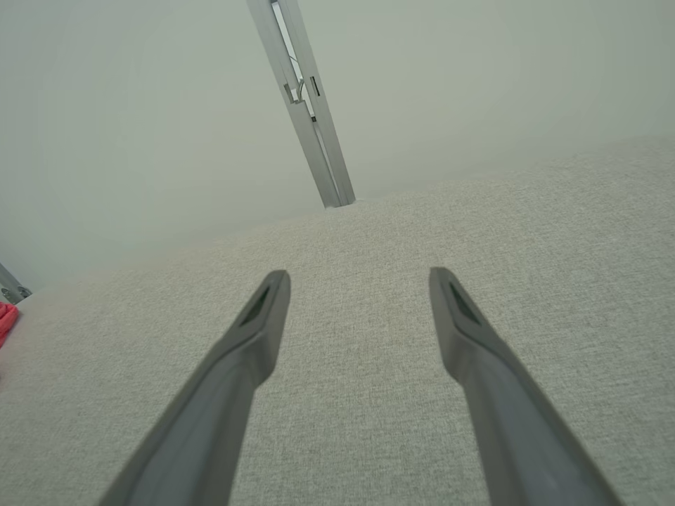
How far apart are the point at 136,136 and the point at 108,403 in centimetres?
64.9

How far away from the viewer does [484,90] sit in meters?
0.626

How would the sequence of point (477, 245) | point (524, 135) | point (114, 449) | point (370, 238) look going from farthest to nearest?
point (524, 135) → point (370, 238) → point (477, 245) → point (114, 449)

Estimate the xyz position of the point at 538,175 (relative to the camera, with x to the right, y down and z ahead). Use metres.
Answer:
(0.226, -0.087, 0.381)

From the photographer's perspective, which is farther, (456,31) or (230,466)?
(456,31)

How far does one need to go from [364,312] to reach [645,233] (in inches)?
8.81

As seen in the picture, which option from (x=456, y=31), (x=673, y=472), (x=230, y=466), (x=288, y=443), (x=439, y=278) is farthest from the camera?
(x=456, y=31)

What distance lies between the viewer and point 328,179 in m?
0.760

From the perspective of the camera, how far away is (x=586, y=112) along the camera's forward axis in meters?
0.625

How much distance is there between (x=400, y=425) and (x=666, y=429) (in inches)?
5.04

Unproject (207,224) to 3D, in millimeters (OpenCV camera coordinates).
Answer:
(-313, -69, 854)

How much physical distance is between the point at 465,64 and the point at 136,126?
2.190 ft

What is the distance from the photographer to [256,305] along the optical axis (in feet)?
0.309

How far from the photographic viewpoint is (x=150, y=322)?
1.162 ft

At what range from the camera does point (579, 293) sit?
0.747 ft

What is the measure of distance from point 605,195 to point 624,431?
0.232m

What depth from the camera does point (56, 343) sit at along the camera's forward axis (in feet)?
1.261

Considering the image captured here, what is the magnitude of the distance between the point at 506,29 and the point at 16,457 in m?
0.820

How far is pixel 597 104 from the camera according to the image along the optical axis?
0.615 metres

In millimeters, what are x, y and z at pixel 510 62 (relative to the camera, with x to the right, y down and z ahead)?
(306, -335, 596)

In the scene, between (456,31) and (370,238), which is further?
(456,31)

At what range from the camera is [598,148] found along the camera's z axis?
0.405 metres

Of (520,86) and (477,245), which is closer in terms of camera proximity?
(477,245)
